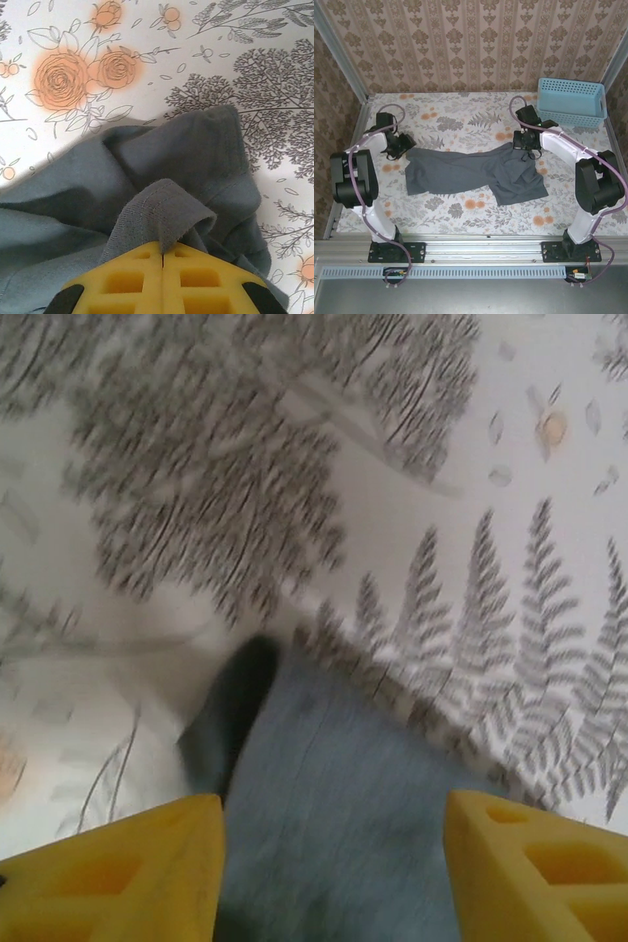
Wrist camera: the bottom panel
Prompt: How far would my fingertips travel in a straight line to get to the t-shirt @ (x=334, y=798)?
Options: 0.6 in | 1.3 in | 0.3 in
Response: 1.3 in

